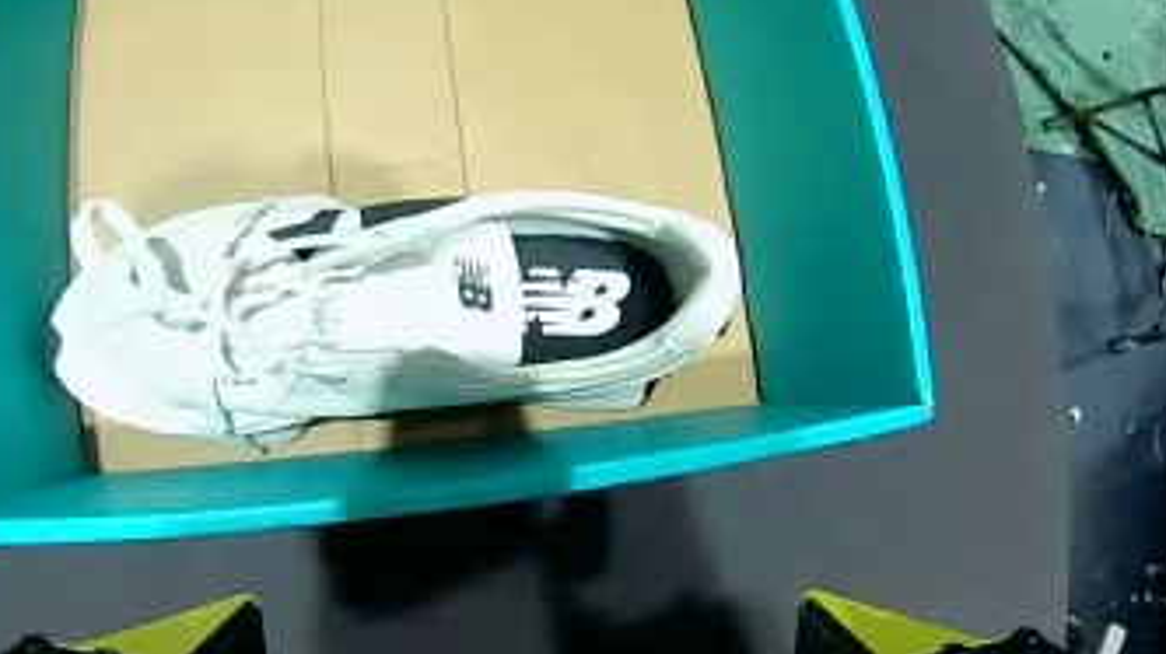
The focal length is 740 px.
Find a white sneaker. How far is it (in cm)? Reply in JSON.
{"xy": [246, 323], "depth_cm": 26.1}
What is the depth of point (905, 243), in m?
0.260
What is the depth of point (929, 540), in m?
0.414
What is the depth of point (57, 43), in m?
0.309
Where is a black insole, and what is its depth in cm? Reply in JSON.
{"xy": [597, 292], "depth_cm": 32.4}
